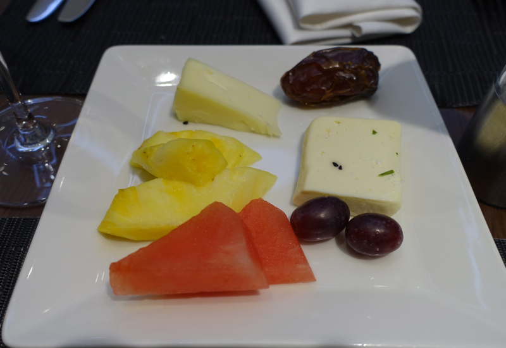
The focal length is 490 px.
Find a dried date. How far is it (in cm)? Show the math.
Position in the image: (333, 76)
Endpoints: (281, 85), (379, 66)
Span in the image = √((379 − 281)² + (85 − 66)²) = 100 px
Real span ≈ 5.3 cm
Depth = focal length × real span ÷ span in the image = 490 × 5.3 ÷ 100 = 26.0 cm
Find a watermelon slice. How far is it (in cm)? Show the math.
Position in the image: (194, 259)
Endpoints: (111, 278), (253, 245)
Span in the image = √((253 − 111)² + (278 − 245)²) = 146 px
Real span ≈ 5.3 cm
Depth = focal length × real span ÷ span in the image = 490 × 5.3 ÷ 146 = 17.8 cm
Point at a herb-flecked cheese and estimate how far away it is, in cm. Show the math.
Position in the image: (352, 163)
Endpoints: (303, 150), (400, 177)
Span in the image = √((400 − 303)² + (177 − 150)²) = 101 px
Real span ≈ 4.5 cm
Depth = focal length × real span ÷ span in the image = 490 × 4.5 ÷ 101 = 21.8 cm
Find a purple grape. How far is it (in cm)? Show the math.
Position in the image: (320, 218)
Endpoints: (292, 227), (349, 209)
Span in the image = √((349 − 292)² + (227 − 209)²) = 60 px
Real span ≈ 2.3 cm
Depth = focal length × real span ÷ span in the image = 490 × 2.3 ÷ 60 = 18.8 cm
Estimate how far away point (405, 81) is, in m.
0.264
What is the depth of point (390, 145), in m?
0.225
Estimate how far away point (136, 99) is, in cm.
26.0
